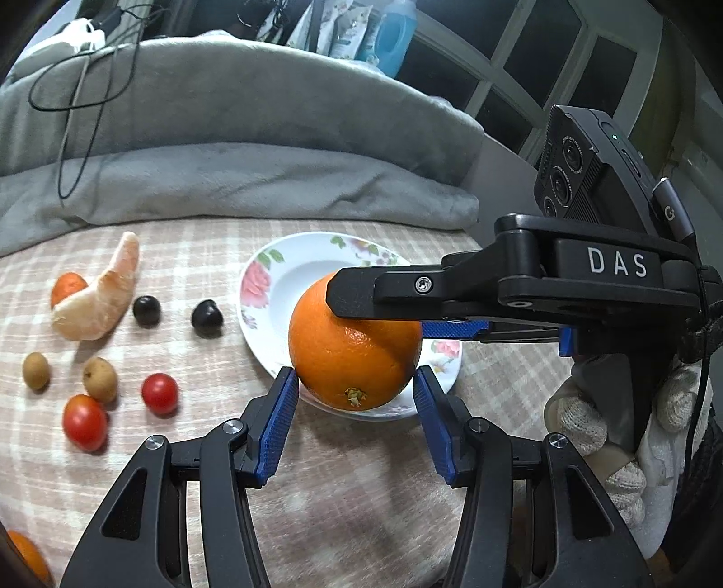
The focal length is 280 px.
Point (316, 253) is how far from point (532, 137), in cm? Reply in plain English.
The 3D distance between point (532, 137) and point (316, 253) comes to 203.8cm.
Find the real distance, not the image one, between point (199, 364) and point (349, 328). Report lengths in cm. Reply in plain English.
The straight-line distance between point (199, 364) and point (349, 328) is 12.2cm.
Between point (235, 166) and point (440, 280), which is at greater depth? Reply in plain English.
Between point (235, 166) and point (440, 280), the object deeper in the scene is point (235, 166).
Checking: how far is point (199, 364) from my camera right now, in cm? Reply in plain English.
The distance from the camera to point (199, 364) is 16.2cm.
Depth of point (281, 89) from the viewer, in cm? Reply in plain English.
The scene depth at point (281, 89) is 23.8cm.
From the camera, how far is point (349, 328), in cm? Reply in plain English.
The depth of point (349, 328) is 10.5cm.
Which one is less deep in the scene, point (532, 137) or point (316, 253)? Reply in plain English.
Weighing point (532, 137) against point (316, 253) for camera distance, the nearer is point (316, 253).
